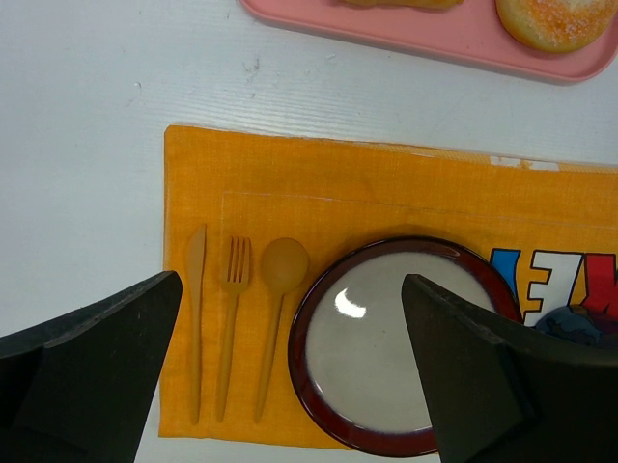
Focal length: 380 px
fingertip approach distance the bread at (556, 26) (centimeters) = 20.5
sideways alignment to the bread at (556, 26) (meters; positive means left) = -0.184
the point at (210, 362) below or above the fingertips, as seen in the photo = below
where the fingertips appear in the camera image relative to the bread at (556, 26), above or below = below
